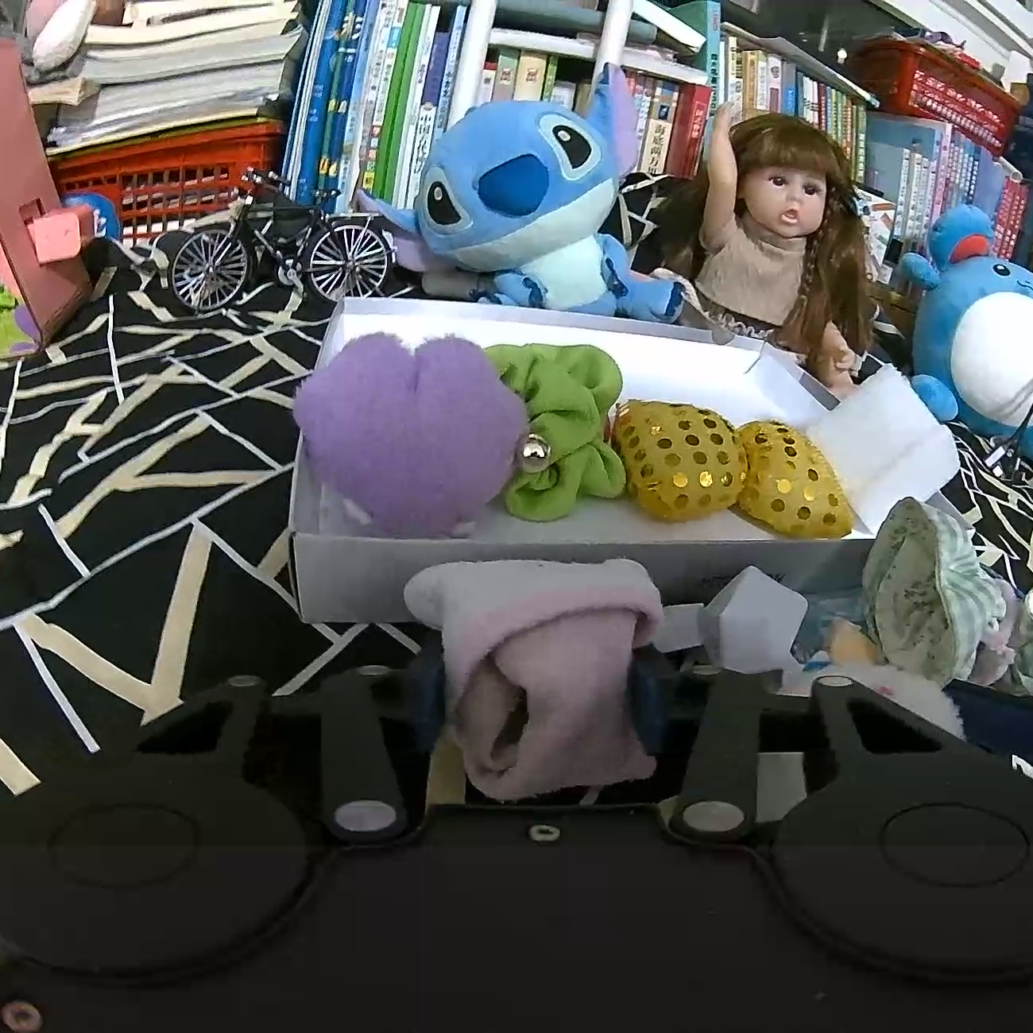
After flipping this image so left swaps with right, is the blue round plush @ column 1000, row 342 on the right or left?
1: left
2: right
1: left

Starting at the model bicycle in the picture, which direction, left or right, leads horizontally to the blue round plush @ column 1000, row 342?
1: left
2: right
2: right

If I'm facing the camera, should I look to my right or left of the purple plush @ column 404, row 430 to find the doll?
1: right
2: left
2: left

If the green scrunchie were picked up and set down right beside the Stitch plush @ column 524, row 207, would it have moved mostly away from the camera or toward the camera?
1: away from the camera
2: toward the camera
1: away from the camera

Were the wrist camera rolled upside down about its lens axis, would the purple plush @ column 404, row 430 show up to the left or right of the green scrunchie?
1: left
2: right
2: right

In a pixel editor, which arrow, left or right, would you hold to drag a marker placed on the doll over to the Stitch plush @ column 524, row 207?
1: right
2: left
2: left

